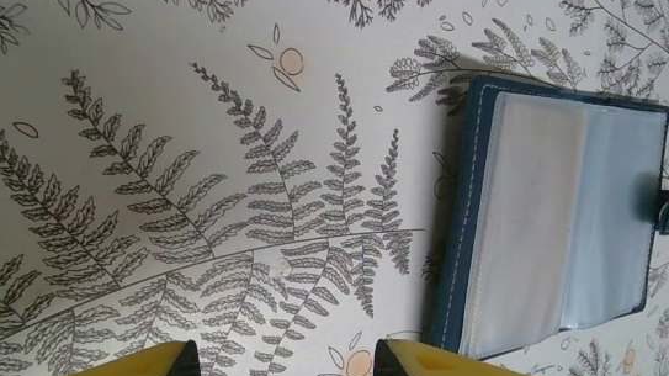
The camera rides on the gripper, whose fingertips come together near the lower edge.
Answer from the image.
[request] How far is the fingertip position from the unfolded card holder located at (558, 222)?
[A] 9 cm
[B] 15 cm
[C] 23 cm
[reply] B
